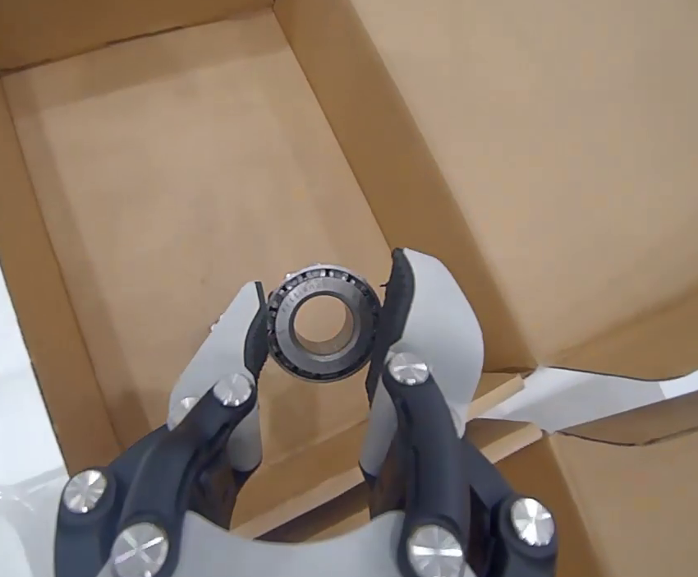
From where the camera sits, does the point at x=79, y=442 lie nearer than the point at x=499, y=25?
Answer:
yes
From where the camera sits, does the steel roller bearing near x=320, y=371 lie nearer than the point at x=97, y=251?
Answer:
yes
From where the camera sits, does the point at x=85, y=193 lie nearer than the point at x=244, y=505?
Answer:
no
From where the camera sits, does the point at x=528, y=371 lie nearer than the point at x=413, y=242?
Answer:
yes
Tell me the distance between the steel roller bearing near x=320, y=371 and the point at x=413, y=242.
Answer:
5.6 inches
